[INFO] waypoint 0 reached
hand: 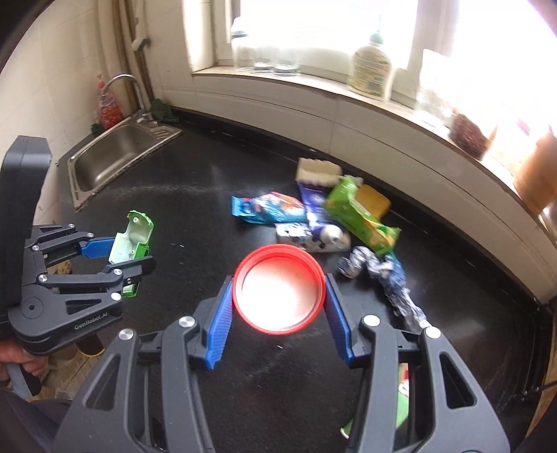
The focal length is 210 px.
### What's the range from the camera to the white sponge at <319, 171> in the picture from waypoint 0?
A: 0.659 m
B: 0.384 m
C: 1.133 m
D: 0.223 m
B: 0.384 m

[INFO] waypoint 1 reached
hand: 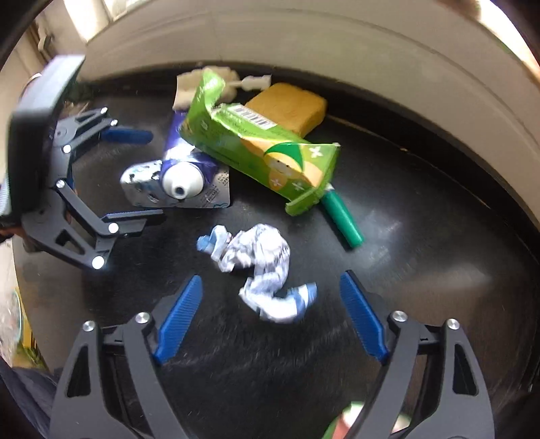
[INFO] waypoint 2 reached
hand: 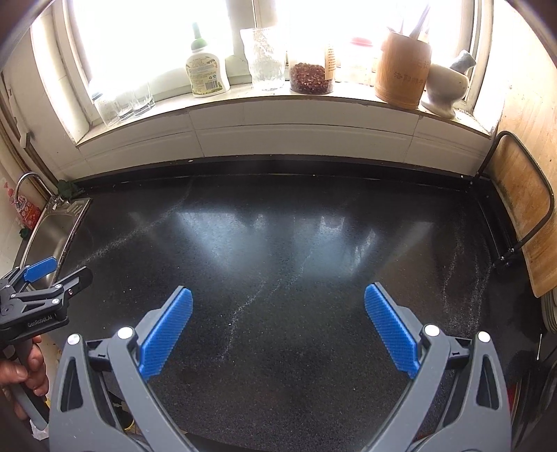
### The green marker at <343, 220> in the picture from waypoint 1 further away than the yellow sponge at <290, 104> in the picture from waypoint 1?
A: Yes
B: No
B: No

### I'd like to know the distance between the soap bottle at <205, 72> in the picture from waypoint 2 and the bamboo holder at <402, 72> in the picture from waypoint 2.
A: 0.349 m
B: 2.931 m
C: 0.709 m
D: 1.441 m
A: 0.349 m

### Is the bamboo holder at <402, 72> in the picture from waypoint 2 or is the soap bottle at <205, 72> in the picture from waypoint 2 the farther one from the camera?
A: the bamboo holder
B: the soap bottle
B: the soap bottle

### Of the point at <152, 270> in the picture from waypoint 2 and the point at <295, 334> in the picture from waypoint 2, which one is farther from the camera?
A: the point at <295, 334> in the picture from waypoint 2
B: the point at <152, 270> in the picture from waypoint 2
B: the point at <152, 270> in the picture from waypoint 2

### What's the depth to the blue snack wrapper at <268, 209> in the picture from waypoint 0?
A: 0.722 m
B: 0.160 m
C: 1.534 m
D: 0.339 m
D: 0.339 m

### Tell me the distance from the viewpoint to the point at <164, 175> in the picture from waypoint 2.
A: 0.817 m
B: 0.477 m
B: 0.477 m

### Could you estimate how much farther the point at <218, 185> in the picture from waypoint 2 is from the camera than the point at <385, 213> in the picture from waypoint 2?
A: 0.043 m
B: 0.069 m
B: 0.069 m

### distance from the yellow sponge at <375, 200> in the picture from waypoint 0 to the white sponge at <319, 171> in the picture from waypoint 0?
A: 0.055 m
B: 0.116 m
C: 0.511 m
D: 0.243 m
B: 0.116 m

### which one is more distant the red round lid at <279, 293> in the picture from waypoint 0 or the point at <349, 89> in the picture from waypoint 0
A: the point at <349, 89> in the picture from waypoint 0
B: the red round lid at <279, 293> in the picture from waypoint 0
A: the point at <349, 89> in the picture from waypoint 0

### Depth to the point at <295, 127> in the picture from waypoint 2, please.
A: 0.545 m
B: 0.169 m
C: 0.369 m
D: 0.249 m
C: 0.369 m

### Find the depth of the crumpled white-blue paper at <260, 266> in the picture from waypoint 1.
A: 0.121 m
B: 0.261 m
A: 0.121 m

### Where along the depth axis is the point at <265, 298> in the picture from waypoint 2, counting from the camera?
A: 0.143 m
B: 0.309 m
B: 0.309 m

